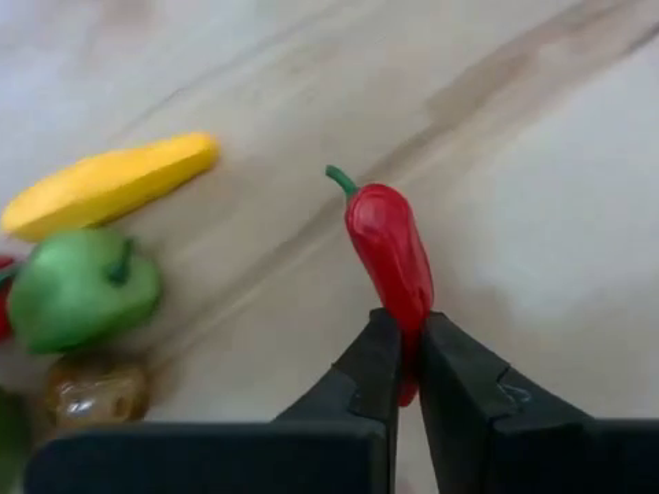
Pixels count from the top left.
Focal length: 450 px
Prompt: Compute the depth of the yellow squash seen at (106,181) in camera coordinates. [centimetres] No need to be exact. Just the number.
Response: 12

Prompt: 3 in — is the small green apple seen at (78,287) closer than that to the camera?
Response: nope

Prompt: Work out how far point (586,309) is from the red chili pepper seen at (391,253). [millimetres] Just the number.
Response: 58

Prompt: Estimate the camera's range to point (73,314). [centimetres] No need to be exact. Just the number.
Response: 11

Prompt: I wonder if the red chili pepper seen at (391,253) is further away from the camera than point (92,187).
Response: nope

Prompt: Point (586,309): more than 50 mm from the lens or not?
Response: yep

